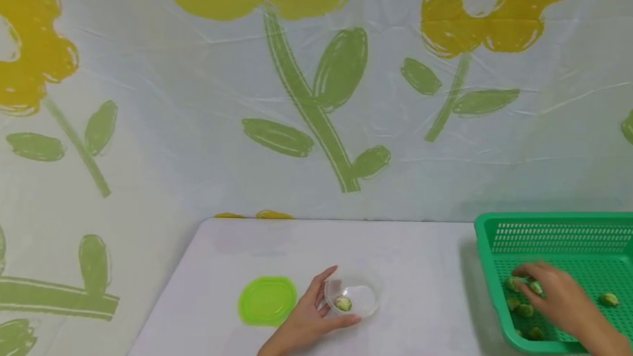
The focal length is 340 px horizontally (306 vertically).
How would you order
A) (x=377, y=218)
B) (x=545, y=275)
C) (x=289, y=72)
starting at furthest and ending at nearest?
(x=377, y=218)
(x=289, y=72)
(x=545, y=275)

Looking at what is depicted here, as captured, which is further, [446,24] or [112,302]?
[112,302]

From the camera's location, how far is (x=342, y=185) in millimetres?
669

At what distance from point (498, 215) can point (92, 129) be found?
654mm

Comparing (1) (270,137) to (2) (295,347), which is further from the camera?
(1) (270,137)

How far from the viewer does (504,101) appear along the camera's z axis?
48.1 centimetres

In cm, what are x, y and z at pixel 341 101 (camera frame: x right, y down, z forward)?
(4.0, -13.1, 53.3)

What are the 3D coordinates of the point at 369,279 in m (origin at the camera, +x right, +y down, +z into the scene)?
(0.099, 0.213, 0.612)

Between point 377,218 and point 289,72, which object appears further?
point 377,218

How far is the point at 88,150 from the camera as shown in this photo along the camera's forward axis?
1.753ft

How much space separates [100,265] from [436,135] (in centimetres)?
55.1

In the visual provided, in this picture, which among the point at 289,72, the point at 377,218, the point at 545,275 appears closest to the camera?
the point at 545,275

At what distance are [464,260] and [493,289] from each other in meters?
0.162

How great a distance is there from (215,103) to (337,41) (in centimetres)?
21.9

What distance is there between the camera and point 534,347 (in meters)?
0.387

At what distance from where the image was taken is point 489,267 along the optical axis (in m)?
0.476

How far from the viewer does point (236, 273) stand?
0.668 metres

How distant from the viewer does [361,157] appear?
60.1 centimetres

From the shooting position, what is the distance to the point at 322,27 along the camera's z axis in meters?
0.464

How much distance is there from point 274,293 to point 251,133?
0.323 meters

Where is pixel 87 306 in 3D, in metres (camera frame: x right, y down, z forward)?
(-0.316, 0.201, 0.505)

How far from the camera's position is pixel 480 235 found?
0.538 metres

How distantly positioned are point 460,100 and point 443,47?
0.310 ft
